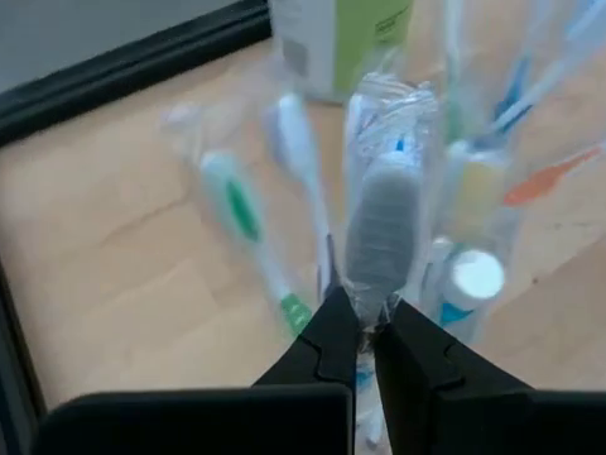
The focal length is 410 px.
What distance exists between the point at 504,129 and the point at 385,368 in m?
0.300

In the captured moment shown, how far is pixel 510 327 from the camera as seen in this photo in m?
0.256

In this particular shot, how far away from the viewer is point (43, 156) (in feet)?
1.074

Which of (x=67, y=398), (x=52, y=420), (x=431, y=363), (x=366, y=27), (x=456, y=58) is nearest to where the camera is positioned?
(x=52, y=420)

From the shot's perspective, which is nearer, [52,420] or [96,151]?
[52,420]

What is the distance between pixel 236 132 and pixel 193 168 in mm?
46

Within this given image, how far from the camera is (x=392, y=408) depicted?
8.1 cm

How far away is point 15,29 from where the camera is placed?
380 mm

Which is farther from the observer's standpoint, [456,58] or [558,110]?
[456,58]

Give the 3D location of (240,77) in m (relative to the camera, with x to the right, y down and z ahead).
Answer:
(-0.053, -0.129, 0.357)

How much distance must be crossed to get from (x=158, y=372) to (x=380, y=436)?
0.138 m

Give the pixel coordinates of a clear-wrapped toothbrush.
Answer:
(384, 228)

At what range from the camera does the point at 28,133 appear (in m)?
0.333

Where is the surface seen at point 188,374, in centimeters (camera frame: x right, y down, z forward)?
(-7.0, 9.0, 25.3)

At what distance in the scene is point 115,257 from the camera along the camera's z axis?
0.289 m

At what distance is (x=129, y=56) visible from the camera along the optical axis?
13.74 inches

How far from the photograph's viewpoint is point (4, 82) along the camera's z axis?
34.9 cm

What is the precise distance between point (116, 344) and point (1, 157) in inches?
7.28
